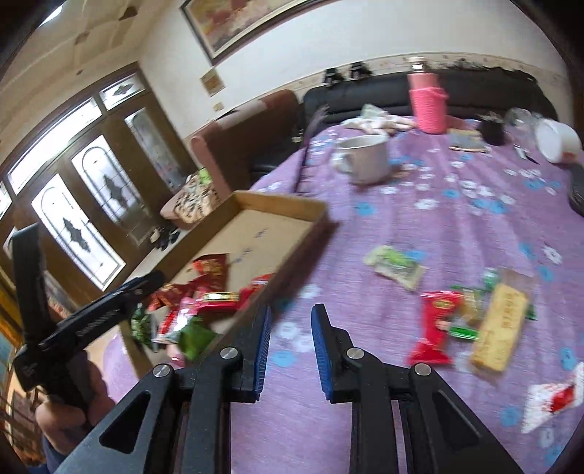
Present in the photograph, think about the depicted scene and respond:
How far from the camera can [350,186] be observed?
1.119 feet

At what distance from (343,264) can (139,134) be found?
3395 mm

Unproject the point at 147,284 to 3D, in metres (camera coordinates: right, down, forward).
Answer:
(-0.134, 0.031, 0.181)

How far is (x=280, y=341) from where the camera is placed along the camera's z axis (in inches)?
7.98

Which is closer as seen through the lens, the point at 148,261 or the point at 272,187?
the point at 272,187

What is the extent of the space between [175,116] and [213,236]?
3325 millimetres

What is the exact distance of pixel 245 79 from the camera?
1.692 m

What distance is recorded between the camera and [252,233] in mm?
345

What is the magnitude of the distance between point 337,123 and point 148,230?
2734 mm

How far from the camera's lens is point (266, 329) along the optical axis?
101 mm

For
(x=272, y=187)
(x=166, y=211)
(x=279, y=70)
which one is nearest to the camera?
(x=272, y=187)

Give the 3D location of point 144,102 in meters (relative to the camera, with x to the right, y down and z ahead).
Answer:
(-2.077, -2.164, 2.193)

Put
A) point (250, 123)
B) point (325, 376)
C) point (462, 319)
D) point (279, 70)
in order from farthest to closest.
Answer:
1. point (279, 70)
2. point (250, 123)
3. point (462, 319)
4. point (325, 376)

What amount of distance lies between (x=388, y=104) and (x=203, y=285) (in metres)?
1.467

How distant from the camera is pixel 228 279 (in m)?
0.289

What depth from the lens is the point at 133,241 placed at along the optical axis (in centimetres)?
252.7

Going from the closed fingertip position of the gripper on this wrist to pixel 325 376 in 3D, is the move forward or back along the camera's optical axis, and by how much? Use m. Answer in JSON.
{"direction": "back", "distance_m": 0.057}

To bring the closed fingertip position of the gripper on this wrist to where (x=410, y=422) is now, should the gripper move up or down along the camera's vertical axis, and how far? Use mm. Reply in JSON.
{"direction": "down", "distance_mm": 17}

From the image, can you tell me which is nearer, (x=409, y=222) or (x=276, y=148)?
(x=409, y=222)

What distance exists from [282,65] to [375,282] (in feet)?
6.696

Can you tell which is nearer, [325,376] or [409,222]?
[325,376]

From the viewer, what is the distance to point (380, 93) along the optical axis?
106.2cm

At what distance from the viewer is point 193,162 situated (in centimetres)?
307.6

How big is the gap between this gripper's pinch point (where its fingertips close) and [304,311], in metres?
0.092

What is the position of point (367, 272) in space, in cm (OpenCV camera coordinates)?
(8.1, 2.1, 22.0)

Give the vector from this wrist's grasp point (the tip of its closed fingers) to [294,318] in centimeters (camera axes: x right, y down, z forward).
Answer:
(0.4, 3.0, 8.7)

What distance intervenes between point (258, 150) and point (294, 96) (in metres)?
0.694
